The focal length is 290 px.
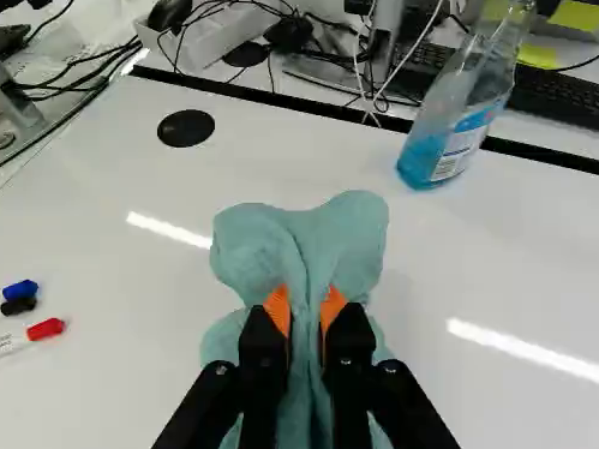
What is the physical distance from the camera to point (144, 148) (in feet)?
1.464

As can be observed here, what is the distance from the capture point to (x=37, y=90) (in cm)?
59.1

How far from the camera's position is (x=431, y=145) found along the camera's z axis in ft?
1.125

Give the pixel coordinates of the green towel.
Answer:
(345, 237)

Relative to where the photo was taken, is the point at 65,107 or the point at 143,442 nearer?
the point at 143,442

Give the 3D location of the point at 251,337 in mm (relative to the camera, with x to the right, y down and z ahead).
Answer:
(-21, 50, 121)

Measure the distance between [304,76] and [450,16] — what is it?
376 millimetres

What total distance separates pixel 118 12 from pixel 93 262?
2.639 feet

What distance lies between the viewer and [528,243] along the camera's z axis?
1.142 ft

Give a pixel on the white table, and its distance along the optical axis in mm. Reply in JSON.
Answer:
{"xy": [123, 223], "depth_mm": 369}

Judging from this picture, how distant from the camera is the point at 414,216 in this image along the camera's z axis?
373 millimetres

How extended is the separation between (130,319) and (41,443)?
124 millimetres

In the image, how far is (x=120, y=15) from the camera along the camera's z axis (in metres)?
0.793

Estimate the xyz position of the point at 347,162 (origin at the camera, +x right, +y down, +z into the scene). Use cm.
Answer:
(7.0, -9.0, 42.7)

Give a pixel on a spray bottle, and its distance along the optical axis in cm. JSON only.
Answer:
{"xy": [448, 145], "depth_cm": 33.2}

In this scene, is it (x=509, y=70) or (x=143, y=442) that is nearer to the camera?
(x=143, y=442)

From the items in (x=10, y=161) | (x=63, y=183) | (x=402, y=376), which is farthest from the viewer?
(x=10, y=161)

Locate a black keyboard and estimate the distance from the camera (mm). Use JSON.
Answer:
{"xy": [586, 105], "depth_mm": 447}

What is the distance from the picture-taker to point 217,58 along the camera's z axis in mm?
564

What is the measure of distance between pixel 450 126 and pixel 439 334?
223mm

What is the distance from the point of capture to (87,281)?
1.063ft
